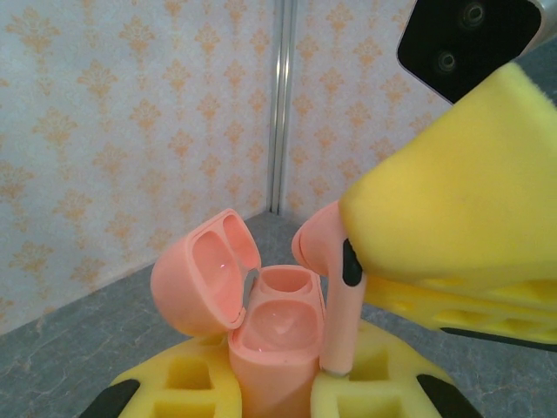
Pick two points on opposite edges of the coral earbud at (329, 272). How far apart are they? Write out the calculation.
Actual span ~ 2.9 cm
Endpoints: (315, 213), (352, 365)
Span in pixels = sqrt((352 - 315)**2 + (365 - 213)**2) = 156 px
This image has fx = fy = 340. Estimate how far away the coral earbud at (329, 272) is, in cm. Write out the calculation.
Depth = focal length * actual span / span in pixels = 340 * 2.9 / 156 = 6.3 cm
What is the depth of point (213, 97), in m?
0.692
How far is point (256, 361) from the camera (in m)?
0.061
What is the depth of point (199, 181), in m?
0.732
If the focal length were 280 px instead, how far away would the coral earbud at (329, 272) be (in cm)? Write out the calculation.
Depth = focal length * actual span / span in pixels = 280 * 2.9 / 156 = 5.2 cm
